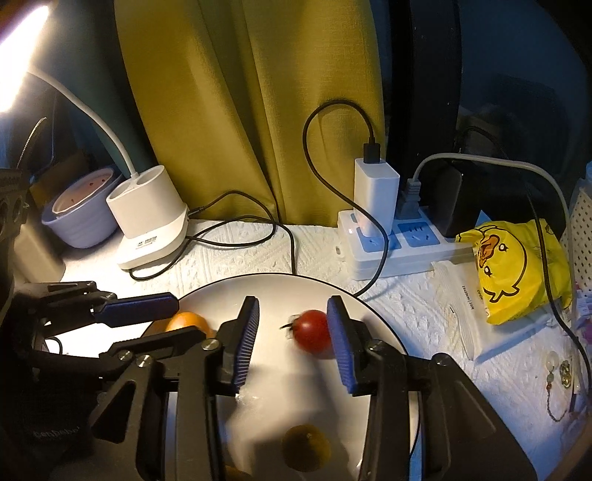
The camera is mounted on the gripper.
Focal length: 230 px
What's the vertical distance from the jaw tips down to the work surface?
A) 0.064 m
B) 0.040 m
B

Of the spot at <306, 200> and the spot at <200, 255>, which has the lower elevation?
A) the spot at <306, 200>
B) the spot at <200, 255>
B

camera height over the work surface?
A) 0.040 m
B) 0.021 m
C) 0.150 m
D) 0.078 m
C

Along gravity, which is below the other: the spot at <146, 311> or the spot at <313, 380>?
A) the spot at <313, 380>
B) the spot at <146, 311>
A

